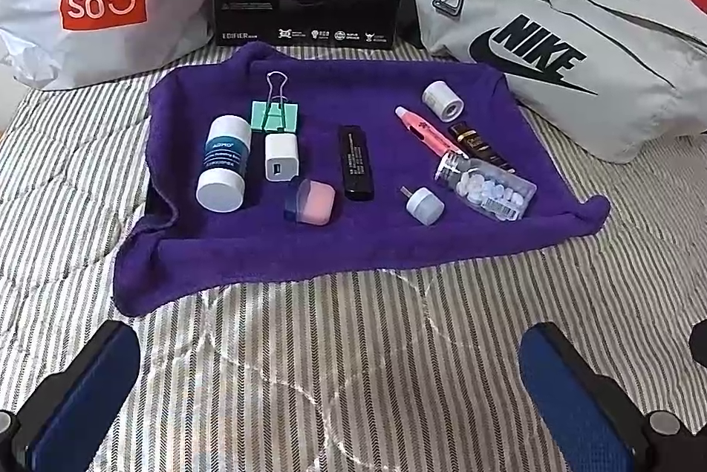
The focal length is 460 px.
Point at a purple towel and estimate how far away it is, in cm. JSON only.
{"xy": [181, 247], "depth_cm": 28.9}
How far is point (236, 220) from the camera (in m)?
0.342
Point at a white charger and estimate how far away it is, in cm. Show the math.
Position in the image: (281, 143)
Opposite edges: (281, 132), (281, 181)
Size in the image = 181 − 132 = 49 px
True size ≈ 4.0 cm
Distance = focal length × true size ÷ size in the image = 460 × 4.0 ÷ 49 = 37.6 cm
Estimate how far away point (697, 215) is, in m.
0.392
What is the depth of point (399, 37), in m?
0.553
